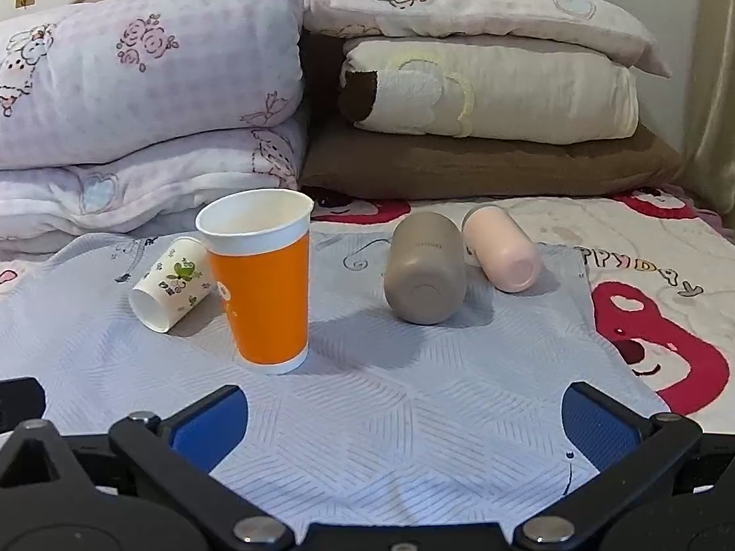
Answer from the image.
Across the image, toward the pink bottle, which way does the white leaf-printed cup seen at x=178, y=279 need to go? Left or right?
right

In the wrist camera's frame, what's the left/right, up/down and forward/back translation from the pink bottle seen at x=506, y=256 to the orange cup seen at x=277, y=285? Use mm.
195 left, 28 down, 138 back

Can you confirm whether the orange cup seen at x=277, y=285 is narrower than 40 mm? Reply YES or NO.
NO.

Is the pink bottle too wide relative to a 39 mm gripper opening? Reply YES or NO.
YES.

